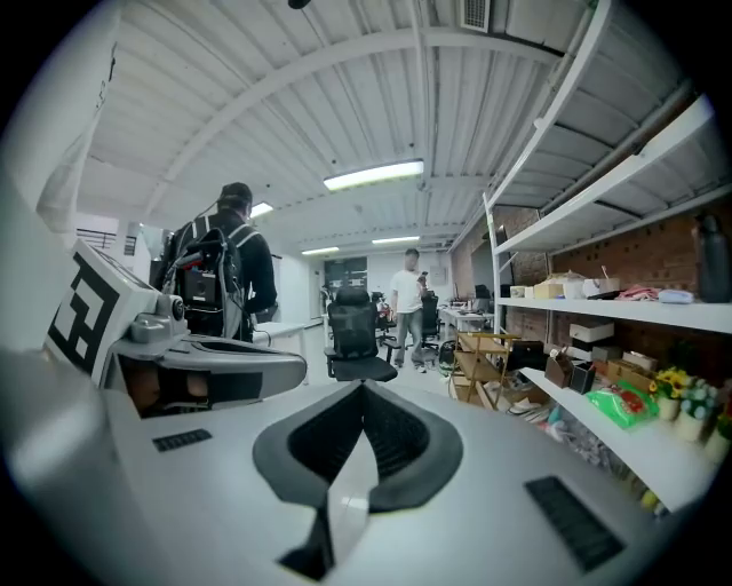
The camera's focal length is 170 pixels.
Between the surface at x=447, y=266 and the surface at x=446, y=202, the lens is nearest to the surface at x=446, y=202.
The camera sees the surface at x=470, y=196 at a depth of 2.63 m.
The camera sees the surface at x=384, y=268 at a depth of 4.85 m.
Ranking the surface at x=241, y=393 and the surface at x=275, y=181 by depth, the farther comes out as the surface at x=275, y=181.
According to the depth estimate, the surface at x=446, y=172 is 2.11 m from the camera.
